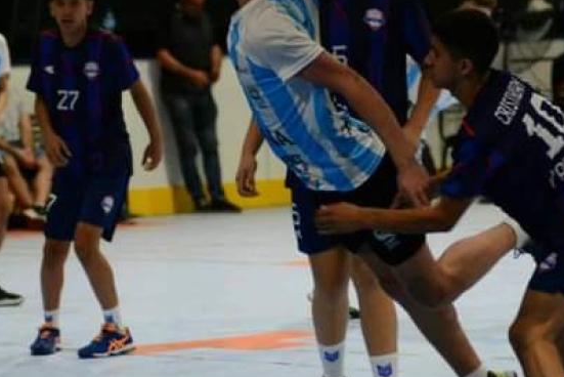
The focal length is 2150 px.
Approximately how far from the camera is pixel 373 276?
26.9ft

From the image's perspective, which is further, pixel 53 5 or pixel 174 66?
pixel 174 66

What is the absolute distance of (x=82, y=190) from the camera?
1061cm

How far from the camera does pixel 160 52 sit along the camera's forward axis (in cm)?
2151

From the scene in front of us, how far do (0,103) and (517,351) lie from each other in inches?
284

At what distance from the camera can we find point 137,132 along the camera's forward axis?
70.6 feet

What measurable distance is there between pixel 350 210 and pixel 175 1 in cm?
1622

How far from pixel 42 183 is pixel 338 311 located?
1205cm

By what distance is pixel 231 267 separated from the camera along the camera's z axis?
49.7 feet

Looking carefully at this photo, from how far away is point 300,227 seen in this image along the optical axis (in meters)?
7.89

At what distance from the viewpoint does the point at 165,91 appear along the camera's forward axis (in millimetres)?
21657

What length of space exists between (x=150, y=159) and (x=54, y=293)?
831mm

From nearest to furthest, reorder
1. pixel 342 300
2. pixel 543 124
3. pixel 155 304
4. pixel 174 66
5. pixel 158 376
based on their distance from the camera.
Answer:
pixel 543 124
pixel 342 300
pixel 158 376
pixel 155 304
pixel 174 66

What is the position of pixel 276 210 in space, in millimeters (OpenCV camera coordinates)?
(-52, 224, 21902)

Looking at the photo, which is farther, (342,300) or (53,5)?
(53,5)

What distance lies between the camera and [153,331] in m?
11.5

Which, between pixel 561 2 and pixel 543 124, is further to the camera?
pixel 561 2

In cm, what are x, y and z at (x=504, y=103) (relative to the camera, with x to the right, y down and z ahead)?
(68, -26, 657)

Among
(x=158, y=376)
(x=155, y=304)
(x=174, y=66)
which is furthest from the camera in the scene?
(x=174, y=66)

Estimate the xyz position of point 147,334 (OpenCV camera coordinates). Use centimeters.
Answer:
(-71, 77, 1134)

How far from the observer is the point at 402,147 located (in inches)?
270

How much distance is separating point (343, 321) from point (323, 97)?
115cm

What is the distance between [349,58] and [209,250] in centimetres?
853
